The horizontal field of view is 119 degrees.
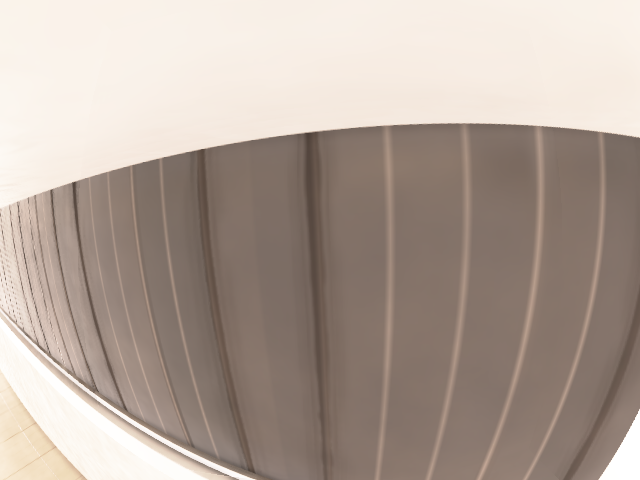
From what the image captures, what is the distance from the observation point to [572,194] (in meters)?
0.148

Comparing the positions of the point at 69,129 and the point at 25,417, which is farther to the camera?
the point at 25,417

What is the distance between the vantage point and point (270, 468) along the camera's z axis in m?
0.283

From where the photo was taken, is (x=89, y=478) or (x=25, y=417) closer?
(x=89, y=478)

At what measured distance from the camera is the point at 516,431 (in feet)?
0.598

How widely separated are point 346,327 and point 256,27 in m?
0.203

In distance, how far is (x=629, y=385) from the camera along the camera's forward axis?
0.141 metres

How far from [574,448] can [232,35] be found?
0.351 m

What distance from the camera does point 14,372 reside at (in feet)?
3.243

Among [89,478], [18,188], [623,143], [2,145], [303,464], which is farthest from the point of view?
[89,478]

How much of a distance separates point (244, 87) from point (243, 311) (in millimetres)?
205

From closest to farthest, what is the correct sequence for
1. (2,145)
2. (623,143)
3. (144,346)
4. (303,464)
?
1. (2,145)
2. (623,143)
3. (303,464)
4. (144,346)

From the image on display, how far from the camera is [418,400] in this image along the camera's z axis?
0.208 metres

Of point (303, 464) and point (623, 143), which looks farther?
point (303, 464)

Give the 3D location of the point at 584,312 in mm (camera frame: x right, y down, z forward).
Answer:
(183, 50, 154)

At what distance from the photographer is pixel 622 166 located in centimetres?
12.9

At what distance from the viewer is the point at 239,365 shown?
262mm

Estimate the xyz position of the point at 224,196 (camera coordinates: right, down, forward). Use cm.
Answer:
(-7.5, -3.4, 23.4)

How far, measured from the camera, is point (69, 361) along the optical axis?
1.469ft

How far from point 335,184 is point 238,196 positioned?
7.8 cm

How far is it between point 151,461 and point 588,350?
0.560m

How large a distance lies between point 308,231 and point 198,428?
0.967 ft

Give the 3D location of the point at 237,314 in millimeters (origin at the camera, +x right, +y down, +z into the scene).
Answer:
(-70, 63, 250)
